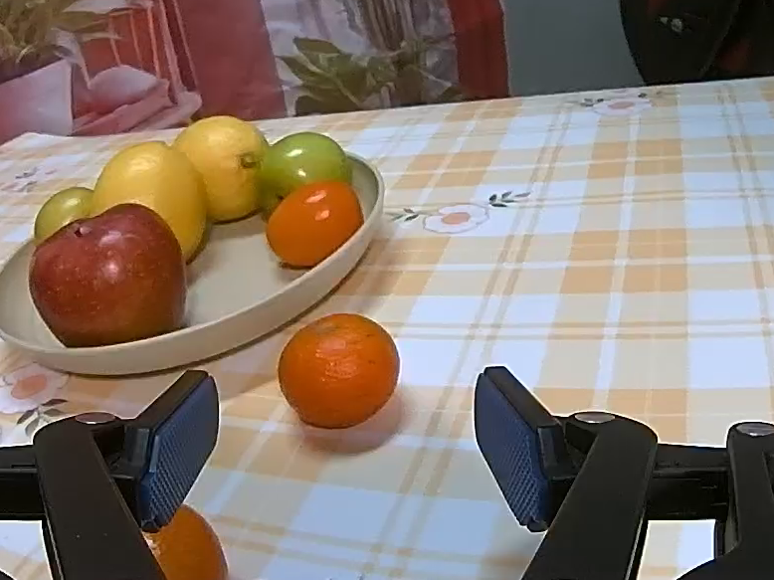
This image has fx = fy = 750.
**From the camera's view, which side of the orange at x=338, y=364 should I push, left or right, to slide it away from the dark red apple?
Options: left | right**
left

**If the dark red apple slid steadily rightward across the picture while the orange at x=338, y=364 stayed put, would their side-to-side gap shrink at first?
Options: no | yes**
yes

